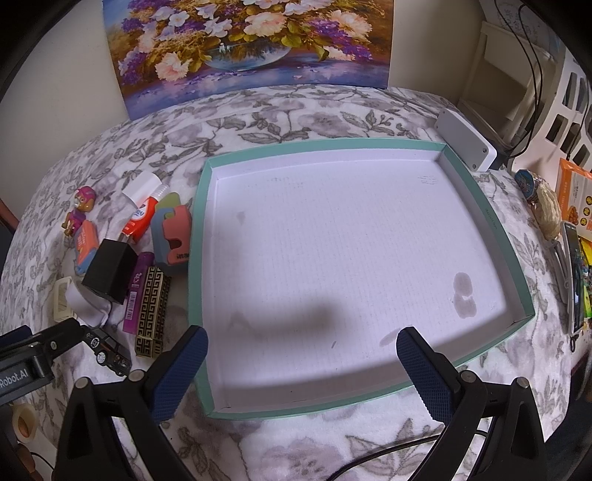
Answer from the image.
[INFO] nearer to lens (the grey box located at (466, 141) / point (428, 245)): Point (428, 245)
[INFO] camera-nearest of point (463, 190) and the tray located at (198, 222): The tray located at (198, 222)
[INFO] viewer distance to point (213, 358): 14.9 cm
